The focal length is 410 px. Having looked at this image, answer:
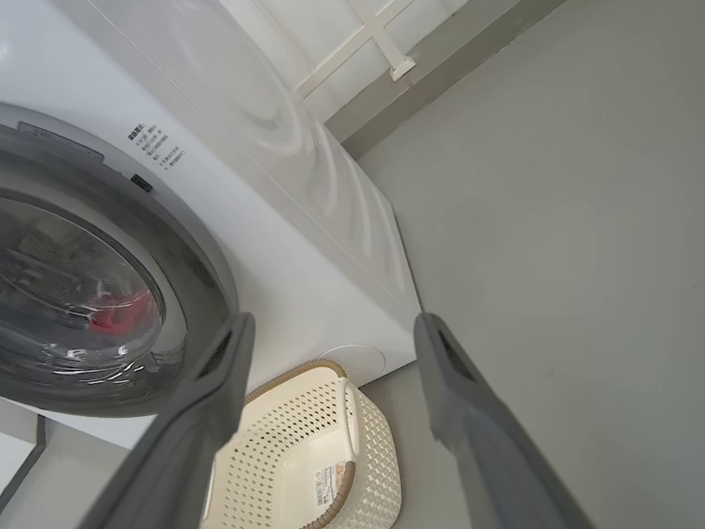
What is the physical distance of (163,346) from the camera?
20.58 inches

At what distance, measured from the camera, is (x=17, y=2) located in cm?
29.9

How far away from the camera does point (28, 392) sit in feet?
1.84

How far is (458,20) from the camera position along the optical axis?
1.26 m

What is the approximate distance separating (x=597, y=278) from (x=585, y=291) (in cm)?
2.3

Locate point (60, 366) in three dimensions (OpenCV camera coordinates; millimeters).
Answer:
(-448, 155, 572)

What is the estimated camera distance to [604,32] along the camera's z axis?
2.910 ft

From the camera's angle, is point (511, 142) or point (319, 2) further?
point (319, 2)

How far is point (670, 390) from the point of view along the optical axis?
17.22 inches

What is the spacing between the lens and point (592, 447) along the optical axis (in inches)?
17.57

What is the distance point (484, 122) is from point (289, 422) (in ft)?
2.57

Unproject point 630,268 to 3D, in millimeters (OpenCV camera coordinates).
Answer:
(360, 6, 549)

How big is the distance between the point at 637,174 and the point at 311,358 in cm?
55.5

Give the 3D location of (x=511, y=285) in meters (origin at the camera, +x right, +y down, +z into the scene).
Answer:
(0.246, 0.034, 0.649)

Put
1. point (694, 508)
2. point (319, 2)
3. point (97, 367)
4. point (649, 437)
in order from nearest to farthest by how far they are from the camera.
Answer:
point (694, 508)
point (649, 437)
point (97, 367)
point (319, 2)

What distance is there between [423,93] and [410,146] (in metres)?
0.18

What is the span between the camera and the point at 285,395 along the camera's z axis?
0.64 m

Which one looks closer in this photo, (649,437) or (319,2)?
(649,437)

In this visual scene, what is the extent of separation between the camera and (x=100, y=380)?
0.57 m

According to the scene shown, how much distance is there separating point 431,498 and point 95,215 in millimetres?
518

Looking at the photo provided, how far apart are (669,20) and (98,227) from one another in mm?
1011

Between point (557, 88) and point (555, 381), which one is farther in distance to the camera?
point (557, 88)

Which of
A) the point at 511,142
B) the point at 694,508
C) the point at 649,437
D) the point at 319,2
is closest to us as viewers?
the point at 694,508
